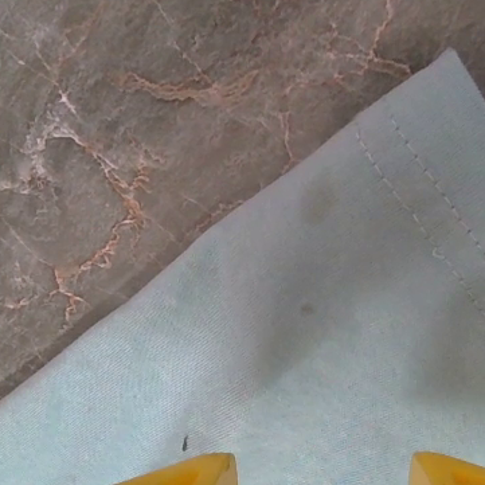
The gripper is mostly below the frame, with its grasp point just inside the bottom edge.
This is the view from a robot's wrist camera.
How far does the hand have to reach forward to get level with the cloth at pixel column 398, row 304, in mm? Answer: 28 millimetres.
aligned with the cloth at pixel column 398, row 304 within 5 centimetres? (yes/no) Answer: Yes.
